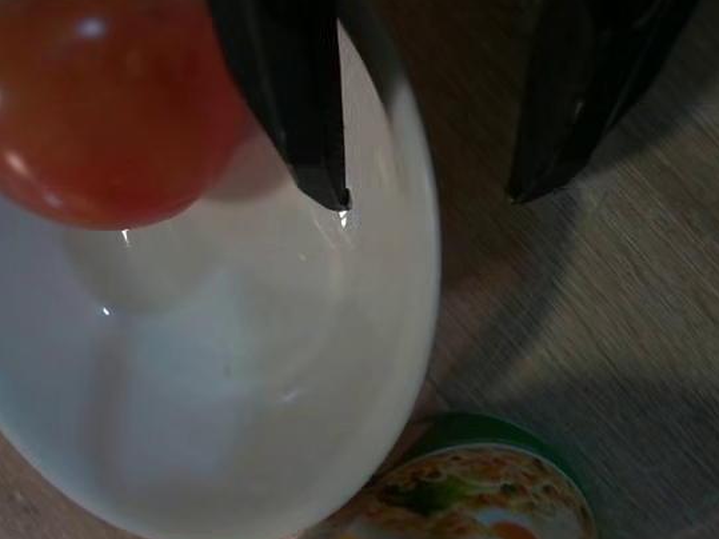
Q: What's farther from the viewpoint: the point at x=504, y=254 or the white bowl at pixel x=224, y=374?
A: Looks like the white bowl at pixel x=224, y=374.
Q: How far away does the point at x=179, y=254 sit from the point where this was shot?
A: Roughly 14.7 centimeters from the viewpoint.
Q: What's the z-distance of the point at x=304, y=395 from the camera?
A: 12.9 centimeters from the camera.
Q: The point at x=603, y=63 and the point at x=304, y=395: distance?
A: About 9.5 centimeters, straight-line.
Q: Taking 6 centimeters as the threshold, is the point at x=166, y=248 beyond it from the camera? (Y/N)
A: Y
